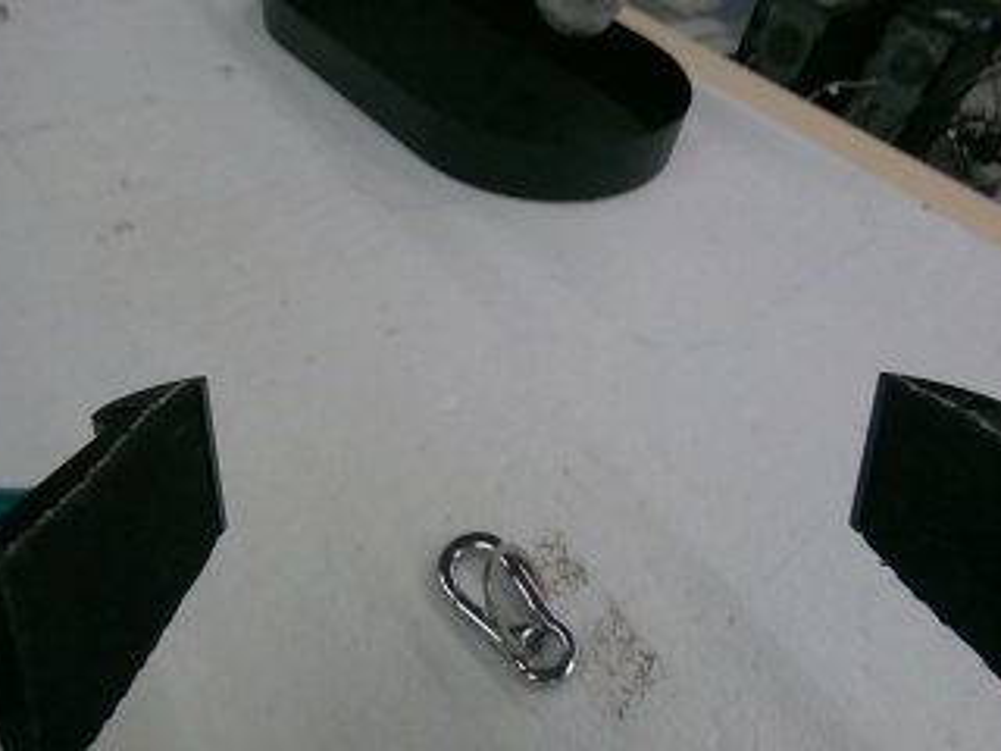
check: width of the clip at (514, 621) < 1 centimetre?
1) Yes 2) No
2)
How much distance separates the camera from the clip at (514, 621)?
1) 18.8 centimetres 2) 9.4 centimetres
1)
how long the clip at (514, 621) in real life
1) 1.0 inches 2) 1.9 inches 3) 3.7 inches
2)
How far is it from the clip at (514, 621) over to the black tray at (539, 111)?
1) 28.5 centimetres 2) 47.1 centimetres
1)
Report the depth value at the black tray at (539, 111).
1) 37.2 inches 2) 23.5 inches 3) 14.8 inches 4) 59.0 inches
3)
